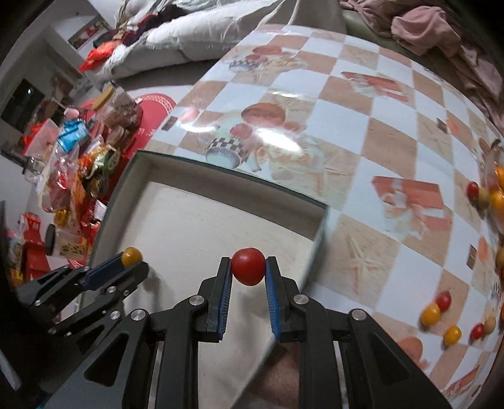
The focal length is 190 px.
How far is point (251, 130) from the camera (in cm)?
19.9
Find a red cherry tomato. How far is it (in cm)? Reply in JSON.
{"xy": [247, 266], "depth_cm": 11.0}
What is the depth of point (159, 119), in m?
0.547
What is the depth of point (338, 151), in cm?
16.8
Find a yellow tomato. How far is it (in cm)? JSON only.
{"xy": [132, 255], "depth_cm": 15.0}
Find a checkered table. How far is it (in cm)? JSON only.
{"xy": [393, 131], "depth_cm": 15.8}
